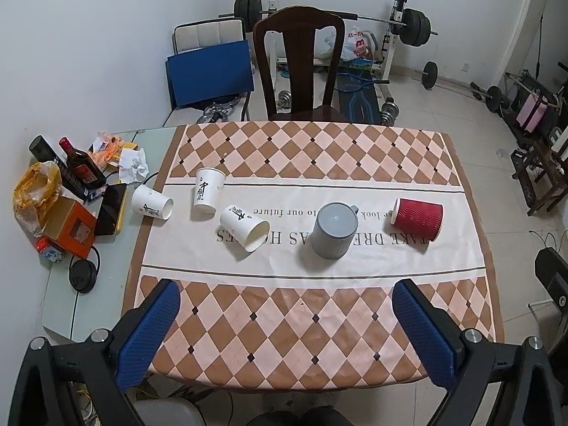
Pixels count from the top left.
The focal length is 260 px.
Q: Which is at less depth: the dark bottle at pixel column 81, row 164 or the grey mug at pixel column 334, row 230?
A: grey mug
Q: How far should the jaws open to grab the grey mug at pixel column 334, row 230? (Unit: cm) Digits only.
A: 7.5
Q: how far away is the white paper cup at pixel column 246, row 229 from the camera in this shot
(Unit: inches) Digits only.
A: 19.3
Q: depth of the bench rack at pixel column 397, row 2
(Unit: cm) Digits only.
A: 139.0
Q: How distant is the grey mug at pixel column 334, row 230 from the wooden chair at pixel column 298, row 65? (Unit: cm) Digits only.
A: 91.6
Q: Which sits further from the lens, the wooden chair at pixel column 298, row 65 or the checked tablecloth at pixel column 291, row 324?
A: wooden chair
